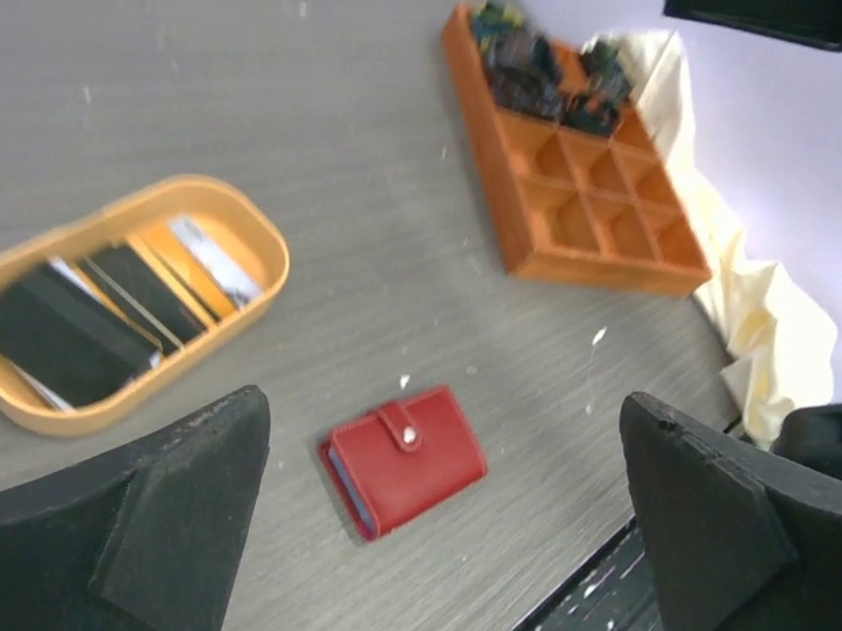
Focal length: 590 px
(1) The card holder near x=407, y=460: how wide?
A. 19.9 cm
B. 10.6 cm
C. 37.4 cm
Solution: B
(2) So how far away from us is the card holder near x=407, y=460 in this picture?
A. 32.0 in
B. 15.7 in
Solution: B
